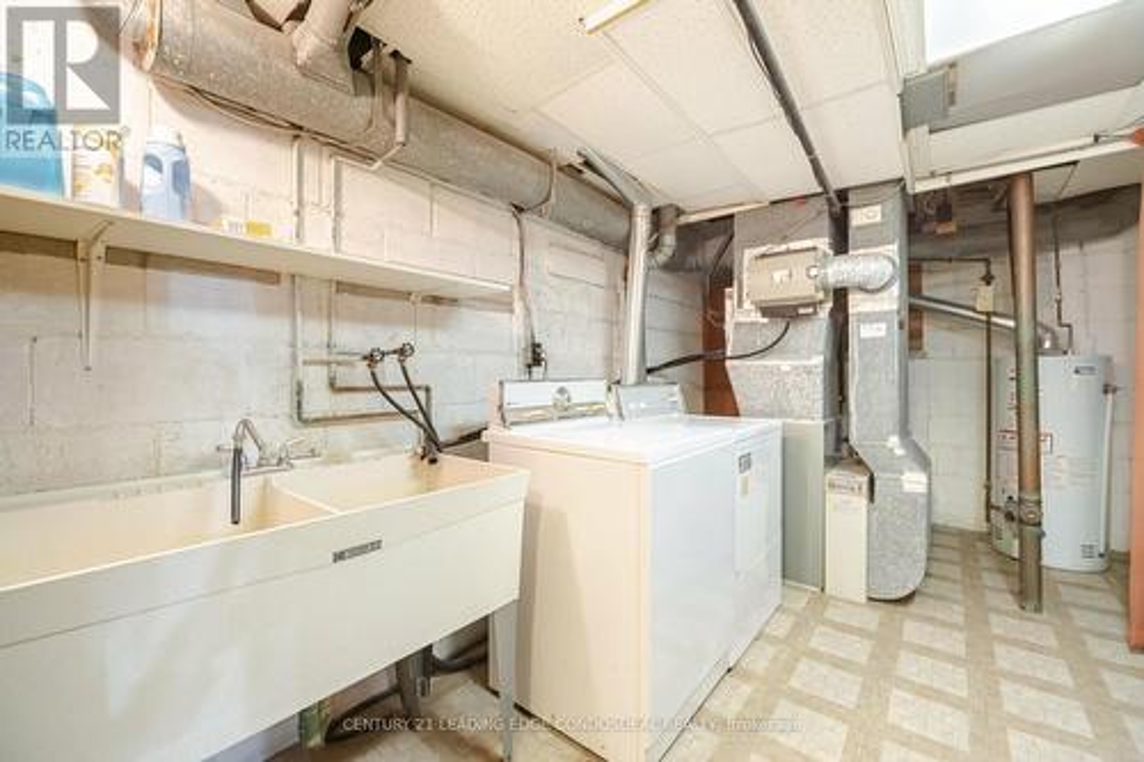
Q: Give me the range from the camera to the white dryer at <747, 499>. Answer in feet. Digits only.
A: 7.6
Q: What's the distance to the ceiling pipe at <1028, 383> from the camera position (feet)? Digits only.
A: 8.8
Q: How far off is the white dryer at <747, 499> from point <12, 168> (feet)? Digits only.
A: 8.0
Q: What is the depth value of point <861, 422> (feet)? Digits only.
A: 9.2
Q: Let me know the depth of the rectangular duct at <884, 401>. Answer in feet. Digits only.
A: 9.0
Q: For this image, determine the depth of point <12, 168>. Answer in feet. Digits only.
A: 4.3
Q: farther from camera: point <884, 435> or point <204, 456>?
A: point <884, 435>
